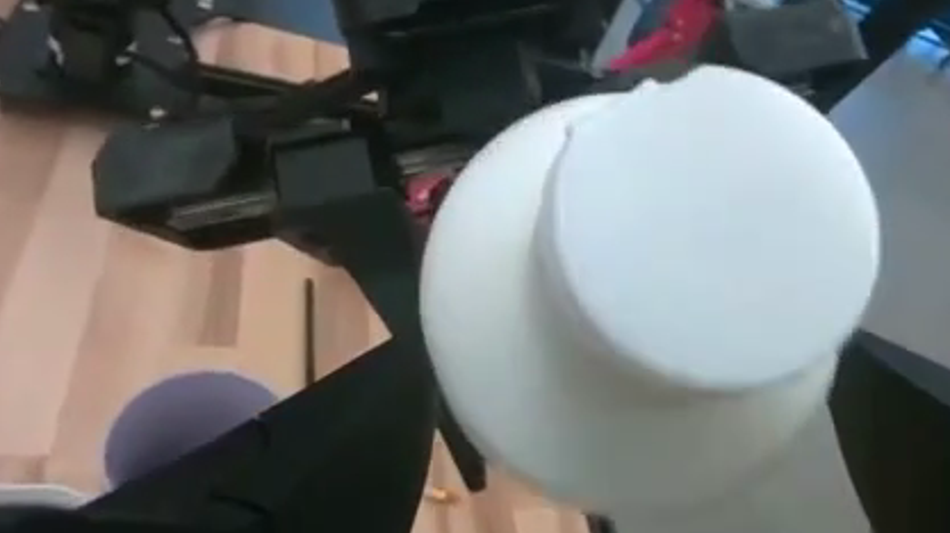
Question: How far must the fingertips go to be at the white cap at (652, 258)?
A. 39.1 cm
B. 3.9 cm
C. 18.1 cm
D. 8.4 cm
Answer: B.

